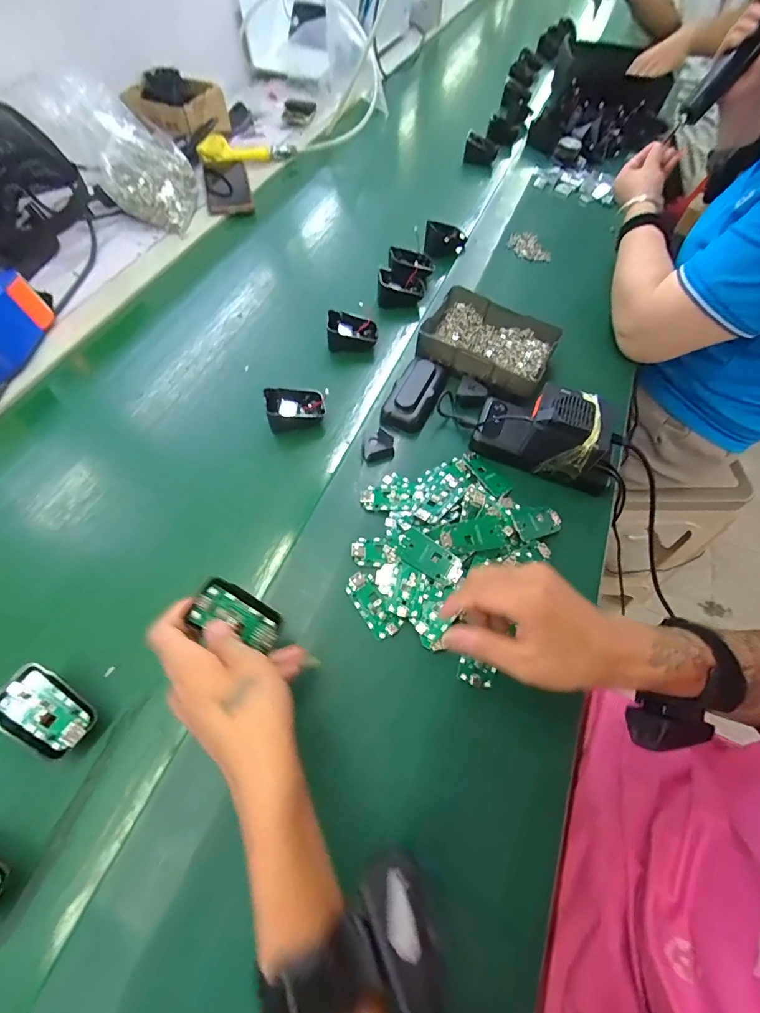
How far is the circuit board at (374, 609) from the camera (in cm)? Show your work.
Opposite edges: (352, 575), (395, 636)
Physical size: about 6.9 cm
Apparent size = sqrt((395 - 352)^2 + (636 - 575)^2) = 75 px
Focal length: about 420 px
Distance = focal length * physical size / apparent size = 420 * 6.9 / 75 = 38.6 cm
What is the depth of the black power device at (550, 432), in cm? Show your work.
Opposite edges: (480, 412), (611, 456)
Physical size: about 15.0 cm
Apparent size = sqrt((611 - 480)^2 + (456 - 412)^2) = 138 px
Distance = focal length * physical size / apparent size = 420 * 15.0 / 138 = 45.7 cm
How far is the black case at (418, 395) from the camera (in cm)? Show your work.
Opposite edges: (432, 361), (393, 429)
Physical size: about 9.5 cm
Apparent size = sqrt((432 - 393)^2 + (429 - 361)^2) = 78 px
Distance = focal length * physical size / apparent size = 420 * 9.5 / 78 = 51.2 cm
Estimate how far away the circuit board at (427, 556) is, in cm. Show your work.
Opposite edges: (392, 534), (460, 579)
Physical size: about 7.7 cm
Apparent size = sqrt((460 - 392)^2 + (579 - 534)^2) = 82 px
Distance = focal length * physical size / apparent size = 420 * 7.7 / 82 = 39.4 cm
